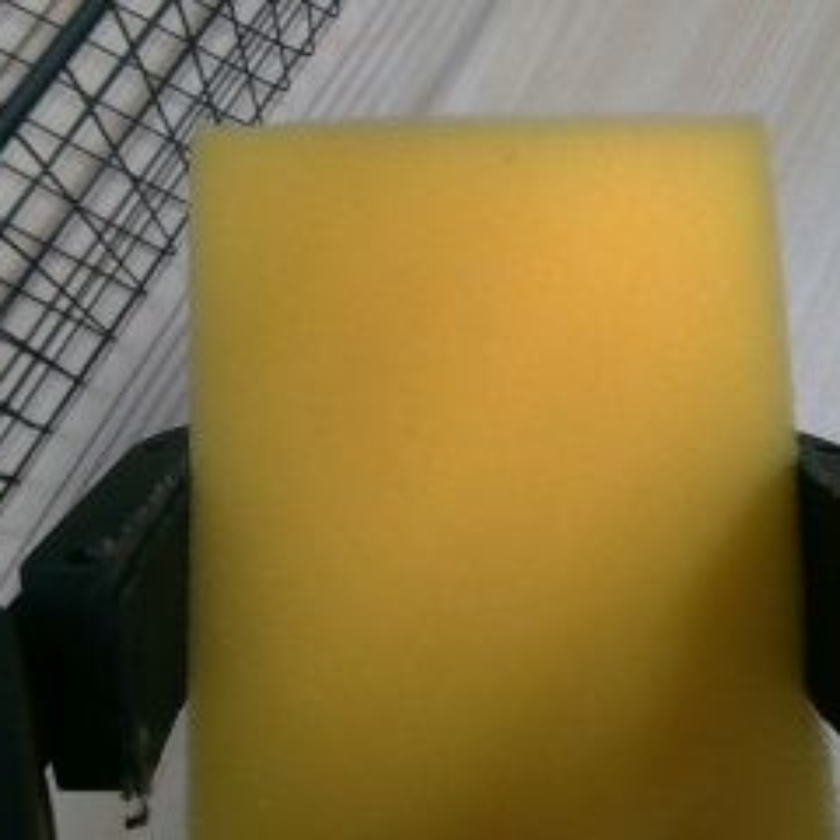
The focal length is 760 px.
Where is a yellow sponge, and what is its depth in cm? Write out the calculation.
Position in the image: (498, 582)
Opposite edges: (194, 479), (789, 479)
Size in pixels = 789 - 194 = 595 px
Actual size ≈ 6.3 cm
Depth = focal length * actual size / size in pixels = 760 * 6.3 / 595 = 8.0 cm
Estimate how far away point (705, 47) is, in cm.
21.0
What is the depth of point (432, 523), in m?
0.078
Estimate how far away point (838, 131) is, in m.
0.207
